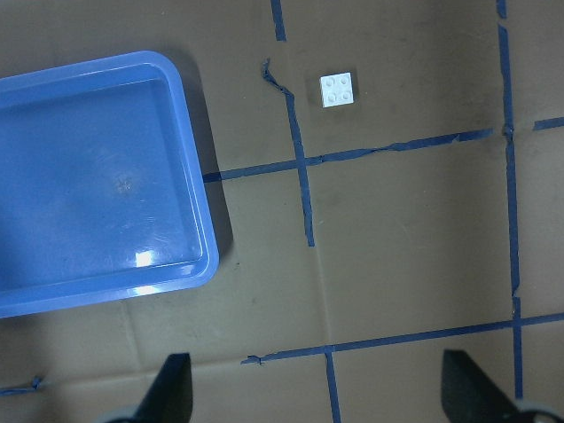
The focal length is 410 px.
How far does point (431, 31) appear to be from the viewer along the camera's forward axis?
44.2cm

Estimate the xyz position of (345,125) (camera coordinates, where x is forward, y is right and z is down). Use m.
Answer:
(0.463, 0.071, -0.097)

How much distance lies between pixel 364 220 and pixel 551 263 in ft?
0.760

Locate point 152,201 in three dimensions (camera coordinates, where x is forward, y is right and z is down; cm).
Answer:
(48.3, -15.2, -1.1)

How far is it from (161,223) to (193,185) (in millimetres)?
76

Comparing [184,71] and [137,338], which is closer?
[184,71]

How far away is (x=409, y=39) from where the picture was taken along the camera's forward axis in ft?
1.456

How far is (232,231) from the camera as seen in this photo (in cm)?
49.0

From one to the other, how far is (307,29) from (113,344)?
1.448 feet

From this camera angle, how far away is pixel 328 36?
445mm

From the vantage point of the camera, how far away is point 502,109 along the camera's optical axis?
45.6cm

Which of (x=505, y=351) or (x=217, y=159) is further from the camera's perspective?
(x=505, y=351)

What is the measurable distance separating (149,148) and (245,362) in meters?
0.288

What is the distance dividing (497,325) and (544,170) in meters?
0.195

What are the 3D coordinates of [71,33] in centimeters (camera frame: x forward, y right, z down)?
(45.0, -23.0, -19.5)

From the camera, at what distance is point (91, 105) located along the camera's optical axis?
462mm

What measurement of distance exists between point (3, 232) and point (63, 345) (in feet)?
0.515

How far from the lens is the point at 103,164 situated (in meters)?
0.475

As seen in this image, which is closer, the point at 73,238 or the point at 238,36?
the point at 238,36

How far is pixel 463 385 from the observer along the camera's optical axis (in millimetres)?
127

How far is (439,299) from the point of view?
1.646 ft
